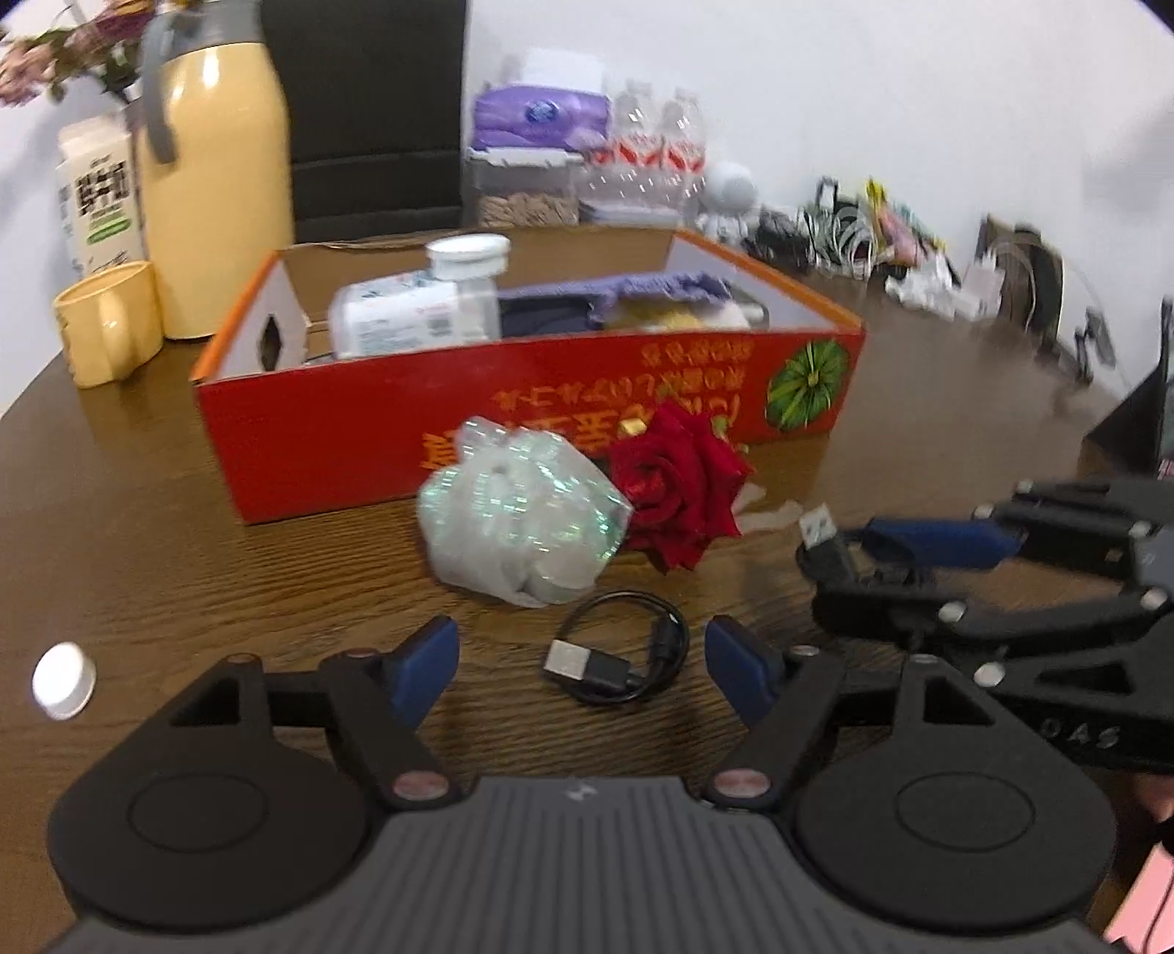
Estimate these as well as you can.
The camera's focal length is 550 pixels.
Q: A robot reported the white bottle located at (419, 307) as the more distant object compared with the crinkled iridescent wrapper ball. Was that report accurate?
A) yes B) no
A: A
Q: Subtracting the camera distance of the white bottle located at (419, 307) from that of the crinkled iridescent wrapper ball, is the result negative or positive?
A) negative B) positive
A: A
